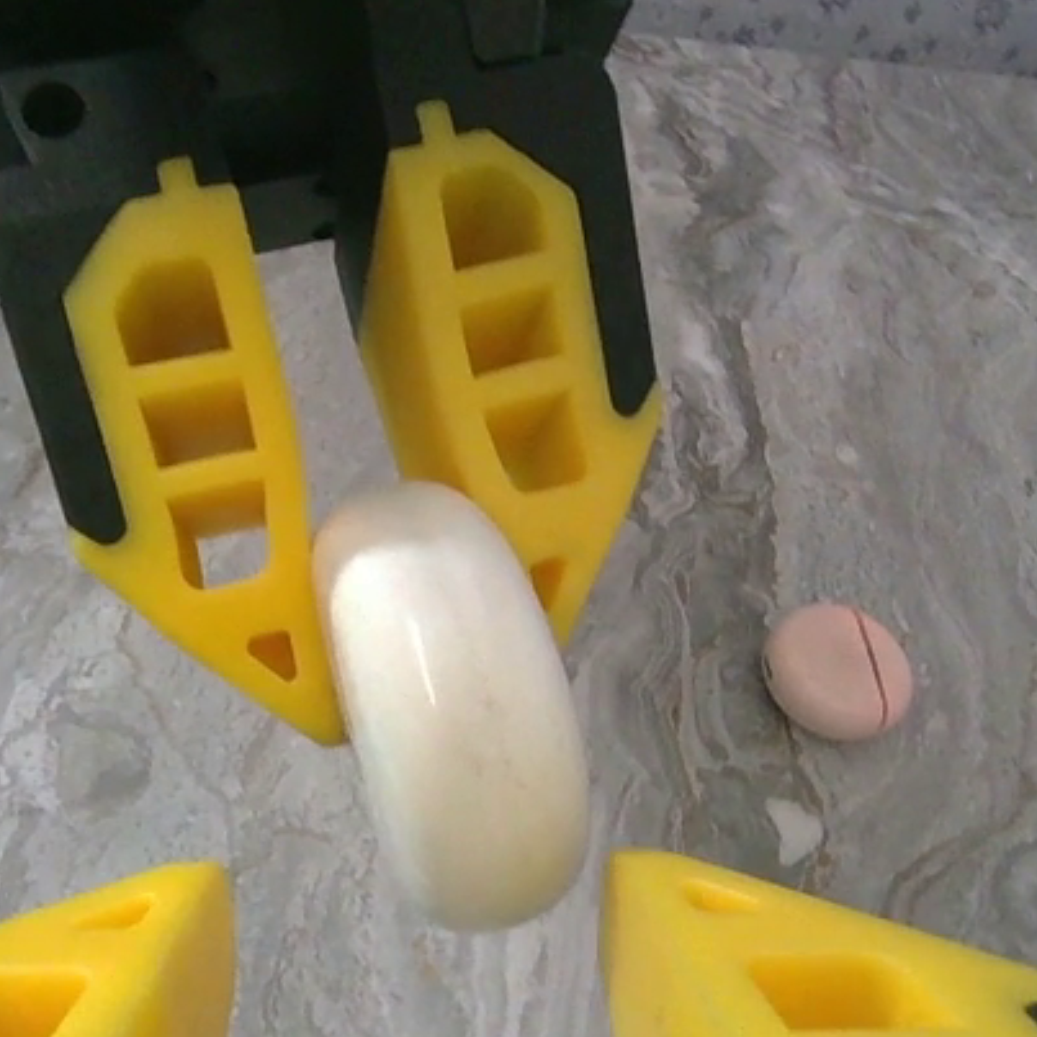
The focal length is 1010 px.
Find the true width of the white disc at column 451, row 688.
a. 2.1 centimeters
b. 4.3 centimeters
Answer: a. 2.1 centimeters
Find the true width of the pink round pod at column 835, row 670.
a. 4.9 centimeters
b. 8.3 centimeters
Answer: a. 4.9 centimeters
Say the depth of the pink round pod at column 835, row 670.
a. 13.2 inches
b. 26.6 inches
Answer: a. 13.2 inches
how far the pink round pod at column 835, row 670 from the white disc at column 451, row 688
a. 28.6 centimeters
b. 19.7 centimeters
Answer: a. 28.6 centimeters
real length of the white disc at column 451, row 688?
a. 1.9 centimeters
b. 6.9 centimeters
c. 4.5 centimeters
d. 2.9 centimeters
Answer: c. 4.5 centimeters
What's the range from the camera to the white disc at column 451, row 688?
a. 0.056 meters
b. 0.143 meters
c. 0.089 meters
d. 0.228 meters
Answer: c. 0.089 meters
